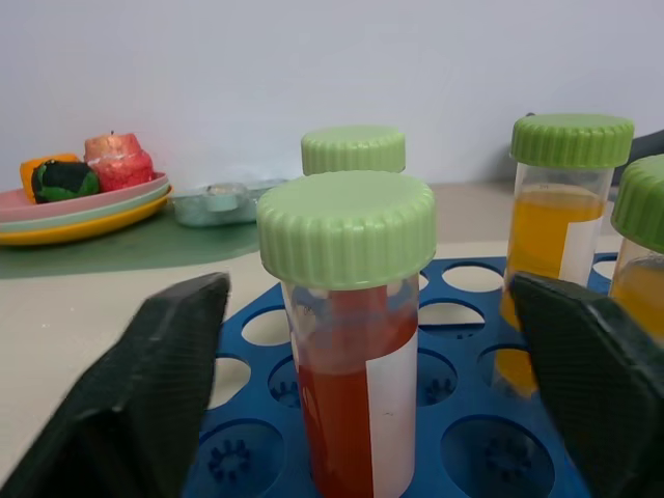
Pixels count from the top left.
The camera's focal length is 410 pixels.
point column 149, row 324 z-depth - 68 millimetres
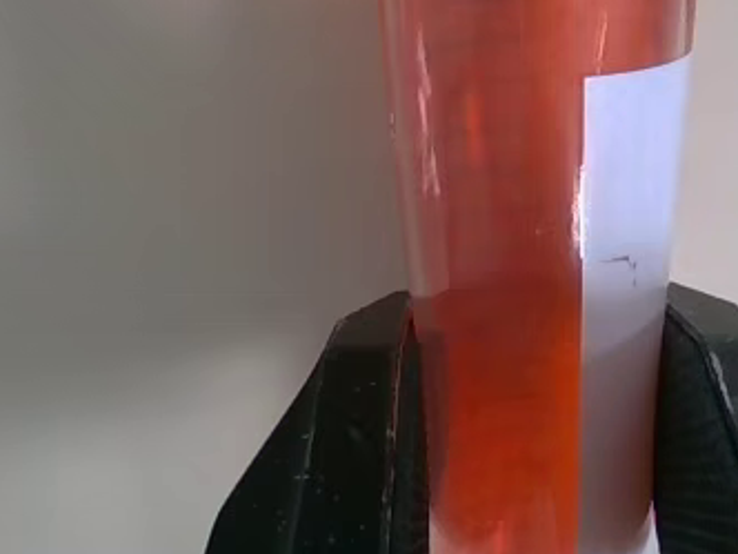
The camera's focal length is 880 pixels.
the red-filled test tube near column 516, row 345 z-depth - 82 millimetres
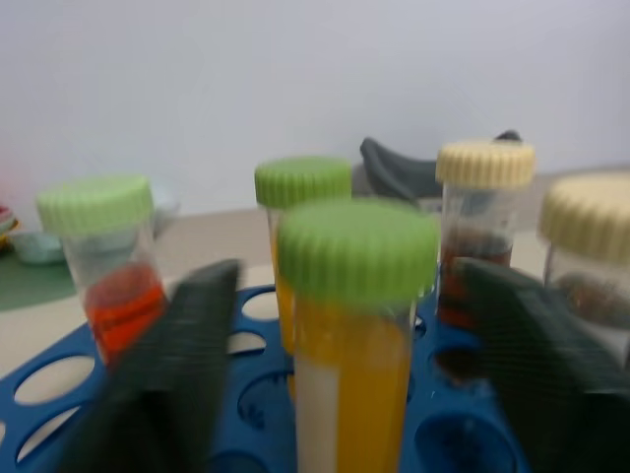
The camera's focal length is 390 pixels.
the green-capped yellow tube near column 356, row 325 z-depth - 80 millimetres
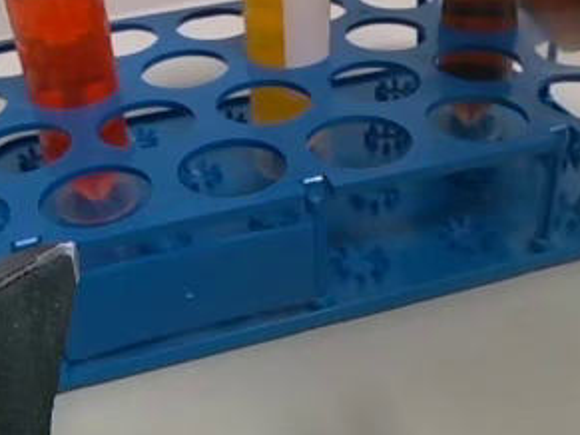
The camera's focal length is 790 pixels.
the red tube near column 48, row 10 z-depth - 218 millimetres
